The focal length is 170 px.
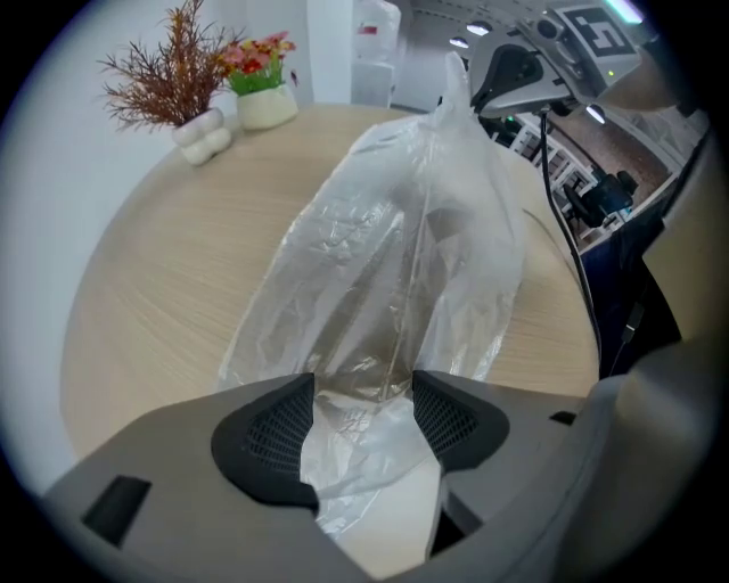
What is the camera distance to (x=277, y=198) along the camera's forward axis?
0.519ft

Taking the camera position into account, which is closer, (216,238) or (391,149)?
(216,238)

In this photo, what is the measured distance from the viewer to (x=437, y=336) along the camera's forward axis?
11.3 cm

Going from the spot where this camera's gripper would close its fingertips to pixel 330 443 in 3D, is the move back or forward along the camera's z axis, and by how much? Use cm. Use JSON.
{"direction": "back", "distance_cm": 2.5}

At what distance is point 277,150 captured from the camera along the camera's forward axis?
7.90 inches

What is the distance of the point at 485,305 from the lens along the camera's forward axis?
12.3 centimetres

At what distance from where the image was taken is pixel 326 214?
0.150 metres

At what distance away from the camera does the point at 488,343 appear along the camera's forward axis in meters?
0.112

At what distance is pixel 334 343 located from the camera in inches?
4.30

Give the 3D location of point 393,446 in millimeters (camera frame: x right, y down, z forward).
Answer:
(20, 99, 86)

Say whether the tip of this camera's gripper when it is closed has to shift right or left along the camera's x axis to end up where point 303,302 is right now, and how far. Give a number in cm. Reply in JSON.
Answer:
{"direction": "left", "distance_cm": 4.9}

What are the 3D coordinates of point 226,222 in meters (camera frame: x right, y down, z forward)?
(-0.140, -0.070, 0.146)

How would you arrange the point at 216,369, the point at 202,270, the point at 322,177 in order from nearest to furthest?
the point at 216,369 < the point at 202,270 < the point at 322,177

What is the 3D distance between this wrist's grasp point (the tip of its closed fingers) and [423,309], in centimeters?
5.5

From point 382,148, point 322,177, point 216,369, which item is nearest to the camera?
point 216,369

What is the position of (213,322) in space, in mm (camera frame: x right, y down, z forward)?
(-114, 26, 109)

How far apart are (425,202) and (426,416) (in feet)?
0.603

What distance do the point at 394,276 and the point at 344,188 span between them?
111 millimetres

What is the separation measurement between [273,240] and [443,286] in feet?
0.478

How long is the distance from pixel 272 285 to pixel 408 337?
0.346 ft

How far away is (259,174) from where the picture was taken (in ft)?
0.580

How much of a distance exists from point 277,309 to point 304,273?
0.033m

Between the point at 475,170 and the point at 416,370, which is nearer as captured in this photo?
the point at 416,370

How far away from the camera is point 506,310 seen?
12.3cm

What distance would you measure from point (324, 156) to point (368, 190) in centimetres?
9.5

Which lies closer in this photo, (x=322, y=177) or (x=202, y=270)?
(x=202, y=270)

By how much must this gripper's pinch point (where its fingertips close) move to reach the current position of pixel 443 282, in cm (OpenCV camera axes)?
(5.7, -5.9, 1.9)
